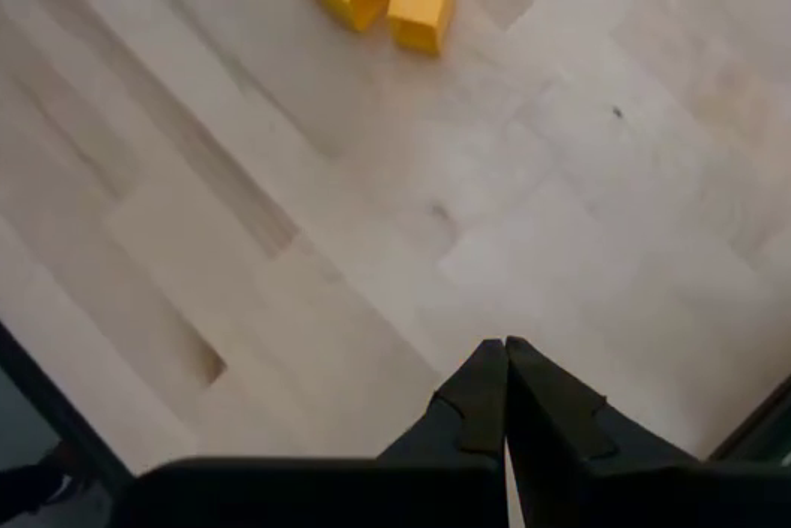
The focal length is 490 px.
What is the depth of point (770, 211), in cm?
30.3
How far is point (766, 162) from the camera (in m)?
0.305
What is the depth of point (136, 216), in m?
0.319
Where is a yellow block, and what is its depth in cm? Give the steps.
Position in the image: (420, 21)
Endpoints: (391, 27), (446, 27)
Size in pixels = 446 − 391 = 55 px
Actual size ≈ 3.5 cm
Depth = focal length × actual size / size in pixels = 490 × 3.5 / 55 = 31.2 cm
